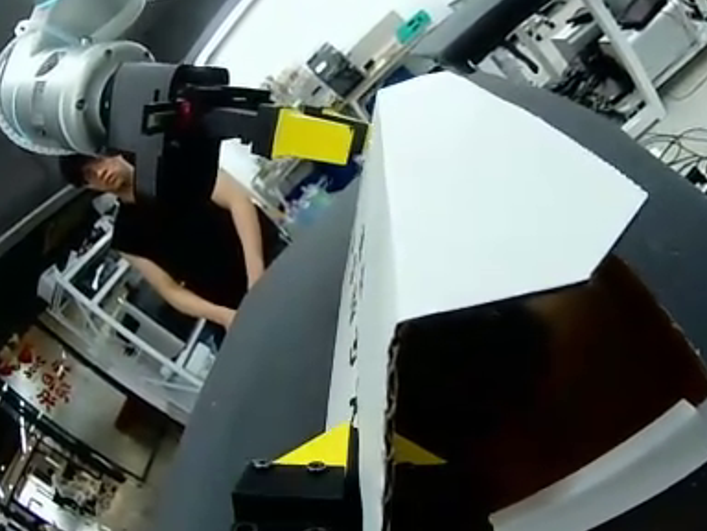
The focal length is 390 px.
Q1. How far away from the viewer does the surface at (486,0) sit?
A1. Approx. 112.3 centimeters.

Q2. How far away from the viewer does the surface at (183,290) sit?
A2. Approx. 122.3 centimeters.

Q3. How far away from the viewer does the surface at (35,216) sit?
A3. Approx. 299.7 centimeters.

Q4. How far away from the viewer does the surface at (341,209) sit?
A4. Approx. 60.7 centimeters.

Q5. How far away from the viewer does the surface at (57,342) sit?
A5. Approx. 265.9 centimeters.

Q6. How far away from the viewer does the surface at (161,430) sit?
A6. Approx. 383.6 centimeters.

